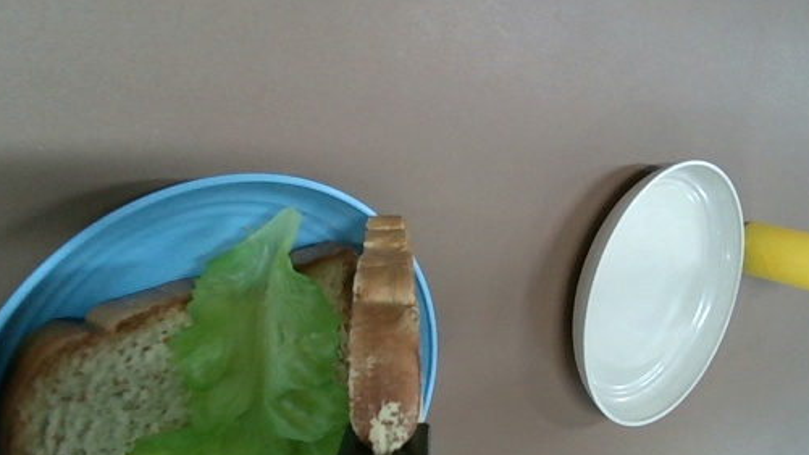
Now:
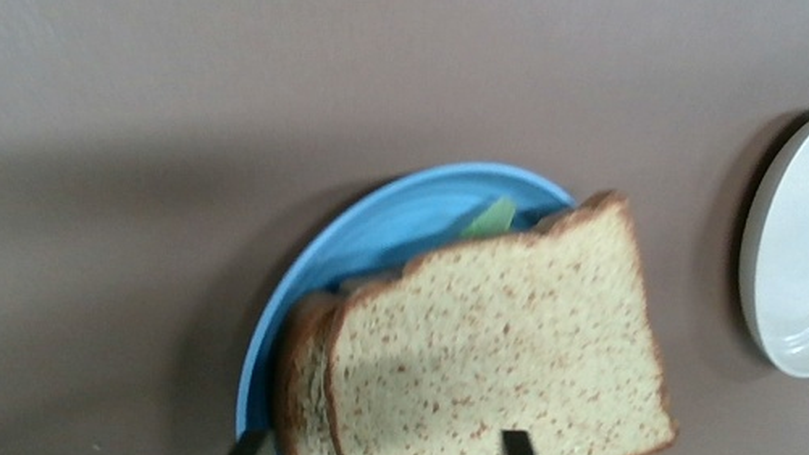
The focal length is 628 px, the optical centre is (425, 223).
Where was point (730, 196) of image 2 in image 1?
[568, 241]
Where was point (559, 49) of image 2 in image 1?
[394, 71]
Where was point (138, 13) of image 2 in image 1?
out of view
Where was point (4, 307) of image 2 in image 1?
out of view
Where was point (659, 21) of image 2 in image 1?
[503, 59]
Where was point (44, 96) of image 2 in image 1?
out of view
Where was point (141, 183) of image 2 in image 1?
out of view
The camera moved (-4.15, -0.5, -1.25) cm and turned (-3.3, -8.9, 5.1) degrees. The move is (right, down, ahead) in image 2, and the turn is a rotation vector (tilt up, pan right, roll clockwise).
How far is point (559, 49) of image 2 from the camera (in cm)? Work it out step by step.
Match in image 1: (394, 71)
Lens distortion: small
Corrected for the turn = (394, 71) rotated by (3.3, 8.9, -5.1) degrees = (477, 31)
Shift in x = 477 - 559 = -82 px
Pixels from centre = 477 - 425 = 52 px
Depth = (focal length * move right - pixels from centre * move ahead) / shift = (628 * (-4.15) - 52 * (-1.25)) / (-82) = (-2606.2 - (-65)) / (-82) = -2541.2 / (-82) = 31.0 cm
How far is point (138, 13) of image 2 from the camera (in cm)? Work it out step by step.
Match in image 1: out of view, so can't triangulate
Depth ≈ 21.3 cm
